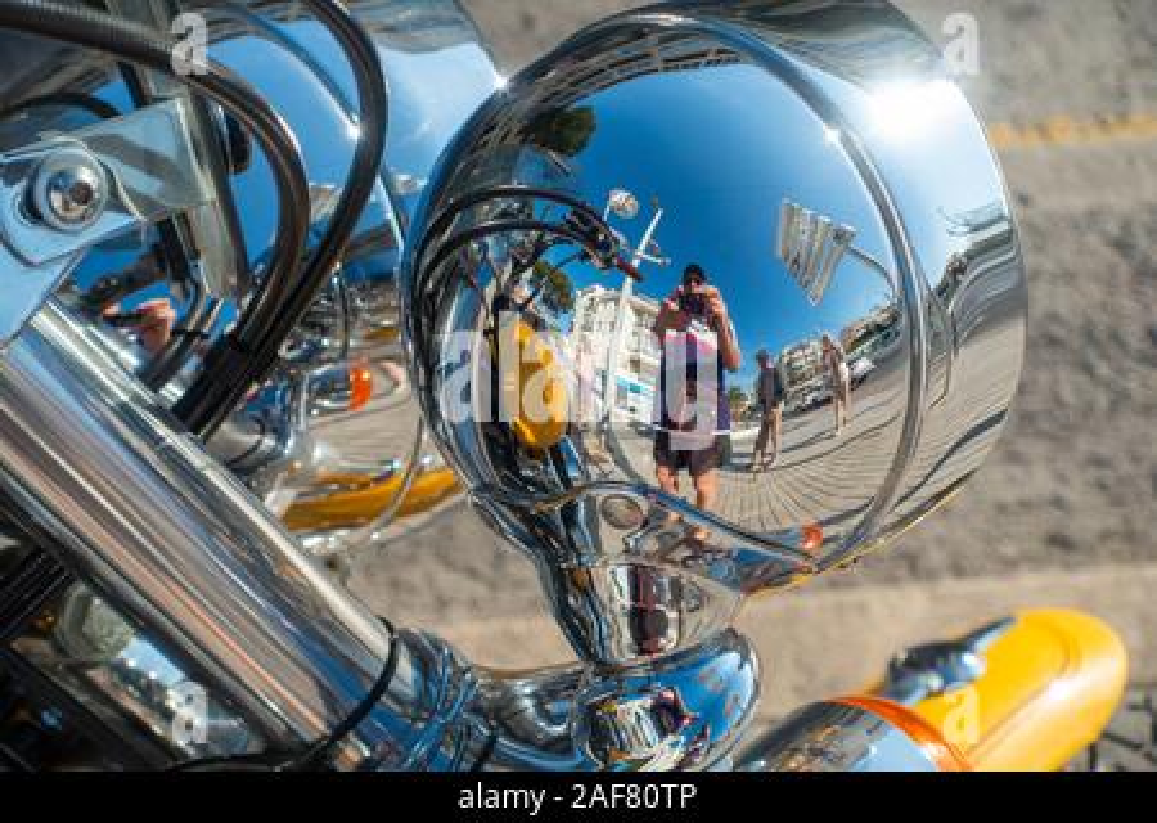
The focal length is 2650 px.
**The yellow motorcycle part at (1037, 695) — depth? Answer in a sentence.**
The yellow motorcycle part at (1037, 695) has a depth from the camera of 134 cm.

